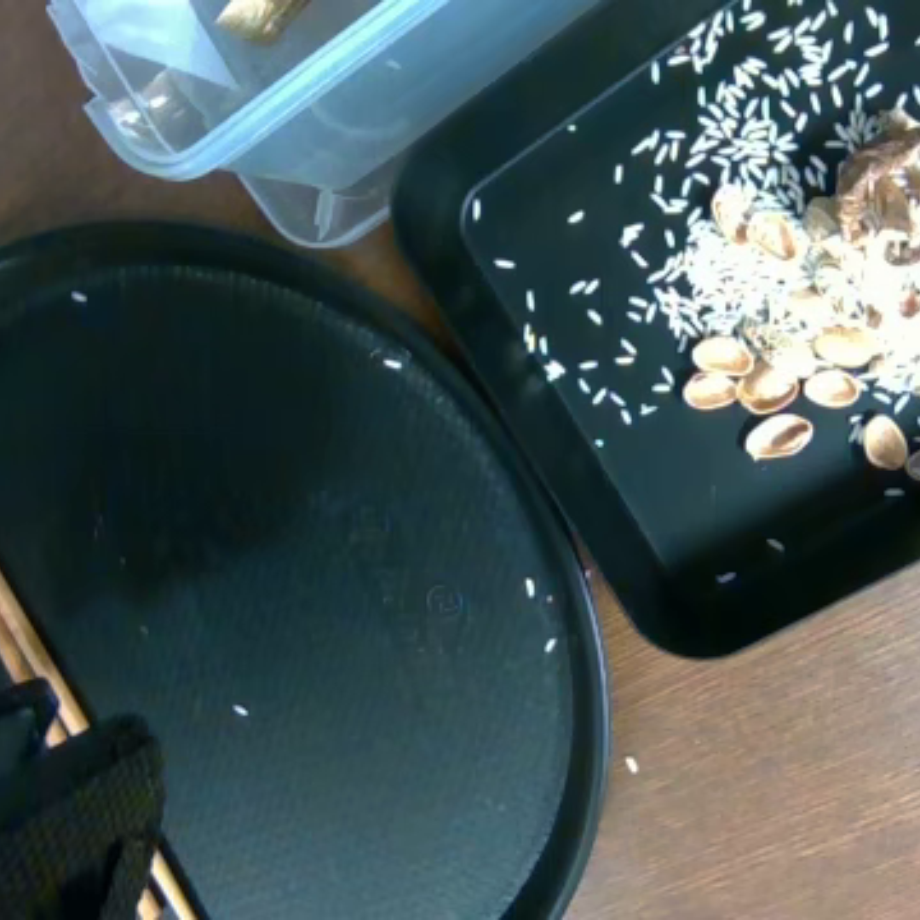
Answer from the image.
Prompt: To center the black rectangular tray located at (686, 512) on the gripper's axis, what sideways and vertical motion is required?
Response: 4.7 cm to the right; 6.9 cm down

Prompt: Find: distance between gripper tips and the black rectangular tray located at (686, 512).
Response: 20.6 cm

